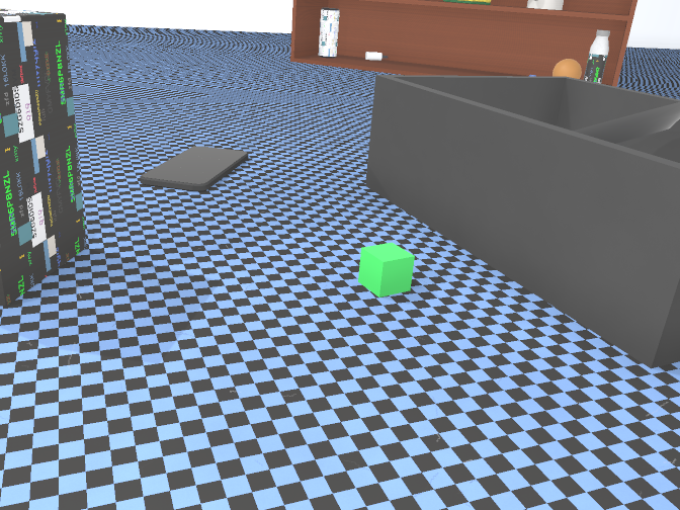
<question>Tell me how far it is between the surface at (551, 247) and the cube @ (386, 269).
(A) 0.227 meters
(B) 0.120 meters</question>
<answer>B</answer>
<question>Which is further into the scene, the phone @ (194, 169) or the cube @ (386, 269)?
(A) the phone
(B) the cube</question>
<answer>A</answer>
<question>Looking at this photo, would you say the surface at (373, 489) is nearer to the camera than the surface at (414, 136)?
(A) No
(B) Yes</question>
<answer>B</answer>
<question>How far are the phone @ (194, 169) and the surface at (339, 126) from each other?
(A) 0.358 meters
(B) 0.546 meters
(C) 0.154 meters
(D) 0.235 meters</question>
<answer>A</answer>
<question>camera to the surface at (410, 59) distance pls
(A) 8.325 meters
(B) 3.924 meters
(C) 17.663 meters
(D) 1.850 meters</question>
<answer>D</answer>
<question>Looking at this photo, what's the depth of the surface at (551, 247)?
(A) 0.452 meters
(B) 0.699 meters
(C) 1.080 meters
(D) 0.293 meters</question>
<answer>A</answer>
